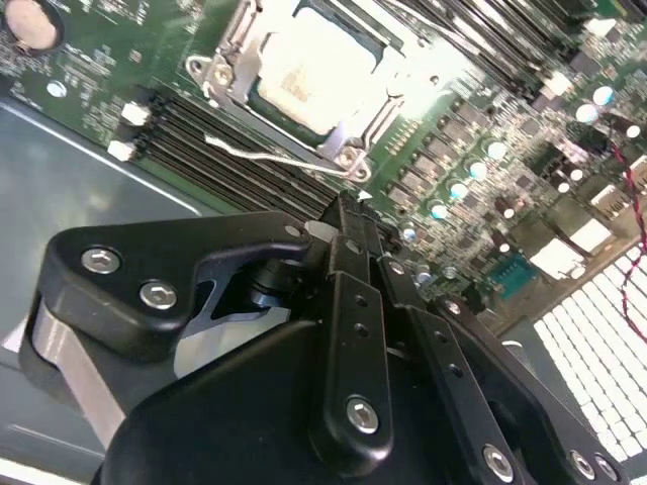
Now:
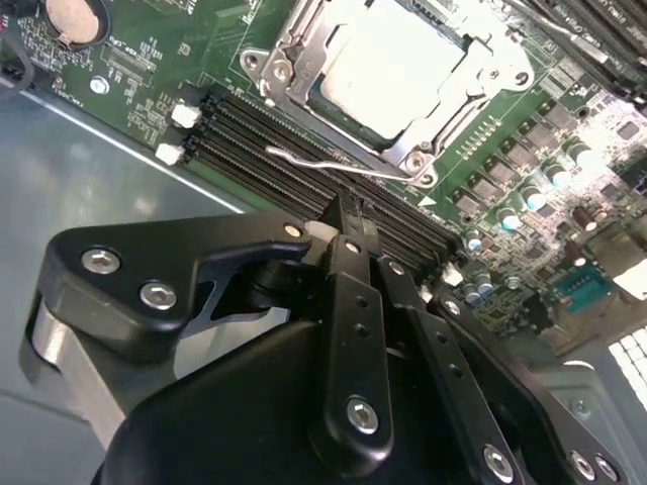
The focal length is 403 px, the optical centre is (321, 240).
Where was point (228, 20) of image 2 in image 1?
[174, 30]
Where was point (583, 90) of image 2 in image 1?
[488, 90]
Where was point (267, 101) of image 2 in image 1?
[211, 102]
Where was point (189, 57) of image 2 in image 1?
[140, 63]
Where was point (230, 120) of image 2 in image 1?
[178, 120]
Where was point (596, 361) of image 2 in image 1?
[524, 339]
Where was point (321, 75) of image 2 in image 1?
[258, 78]
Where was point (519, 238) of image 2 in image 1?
[450, 229]
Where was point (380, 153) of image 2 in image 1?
[315, 148]
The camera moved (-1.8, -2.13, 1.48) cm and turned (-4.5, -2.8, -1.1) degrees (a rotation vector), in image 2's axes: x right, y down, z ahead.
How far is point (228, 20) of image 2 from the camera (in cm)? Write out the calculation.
In image 1: (174, 30)
Lens distortion: small
With the camera's turn undone = (174, 30) rotated by (4.5, 2.8, 1.1) degrees = (194, -11)
Shift in x = 194 - 228 = -34 px
Pixels from centre = 194 - 321 = -127 px
Depth = (focal length * move right - pixels from centre * move ahead) / shift = (403 * (-1.8) - (-127) * 1.48) / (-34) = (-725.4 - (-187.96)) / (-34) = -537.44 / (-34) = 15.8 cm
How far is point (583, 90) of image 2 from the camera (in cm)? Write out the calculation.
In image 1: (488, 90)
Lens distortion: small
With the camera's turn undone = (488, 90) rotated by (4.5, 2.8, 1.1) degrees = (521, 53)
Shift in x = 521 - 583 = -62 px
Pixels from centre = 521 - 321 = 200 px
Depth = (focal length * move right - pixels from centre * move ahead) / shift = (403 * (-1.8) - 200 * 1.48) / (-62) = (-725.4 - 296) / (-62) = -1021.4 / (-62) = 16.5 cm
